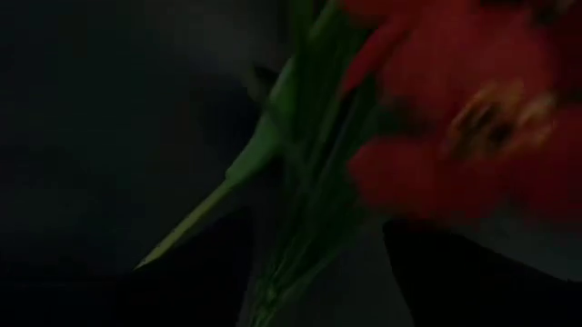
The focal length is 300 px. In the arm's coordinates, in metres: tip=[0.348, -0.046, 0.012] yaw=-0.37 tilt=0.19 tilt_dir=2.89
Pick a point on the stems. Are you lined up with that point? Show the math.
Stems: pixel (291, 245)
Where the gripper would land: (323, 210)
Error right in the image: about -0.012 m
Error up in the image: about -0.017 m
Image right, in the arm's axes = (cos(yaw), sin(yaw)) = (cos(-0.37), sin(-0.37)) = (0.932, -0.362)
Image up, in the arm's axes = (-sin(yaw), cos(yaw)) = (0.362, 0.932)
Move = error right * image right + error up * image up = -0.012 * (0.932, -0.362) + (-0.017) * (0.362, 0.932) = (-0.017, -0.011) m
Target = tip + move = (0.348, -0.046) + (-0.017, -0.011) = (0.331, -0.057) m
Distance to move = sqrt((-0.017)^2 + (-0.011)^2) = 0.02025 m
Lined up (within 0.02 m)? 0.02025 >= 0.02, so no
